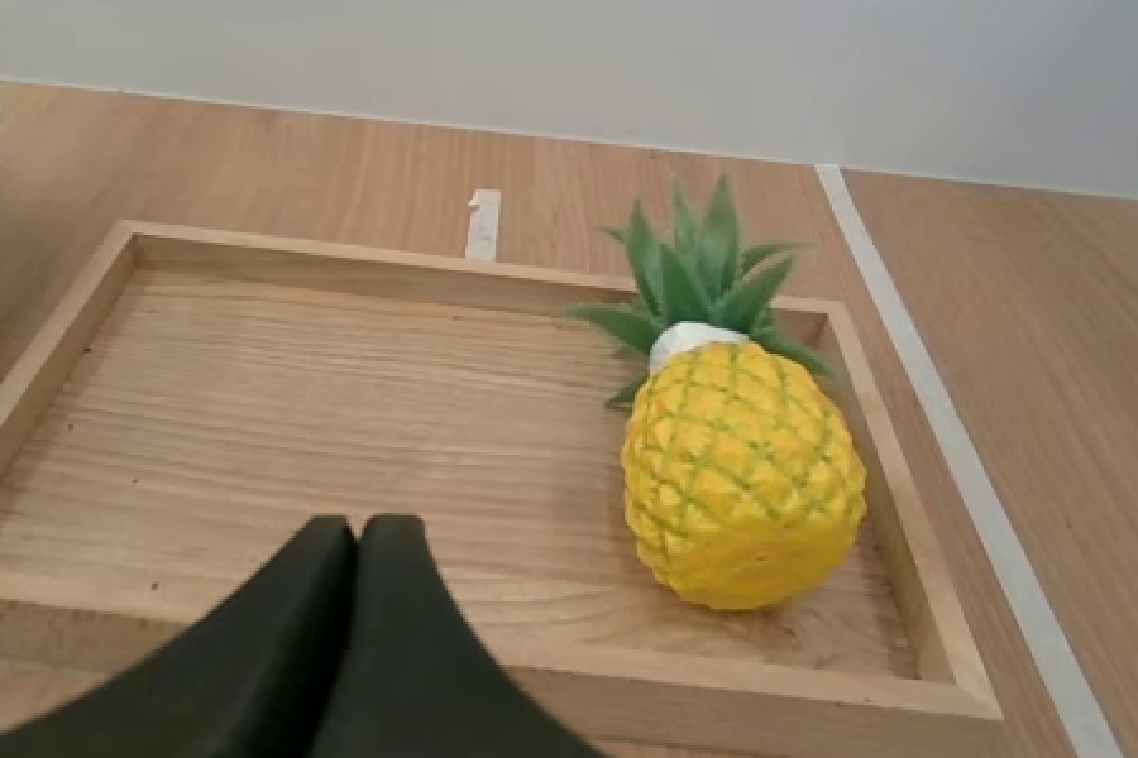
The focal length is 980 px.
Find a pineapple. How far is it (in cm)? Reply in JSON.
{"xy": [739, 463], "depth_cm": 22.2}
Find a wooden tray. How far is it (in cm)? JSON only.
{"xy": [223, 387], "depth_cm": 30.6}
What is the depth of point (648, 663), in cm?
22.2
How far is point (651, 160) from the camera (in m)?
0.471
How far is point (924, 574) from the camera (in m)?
0.248
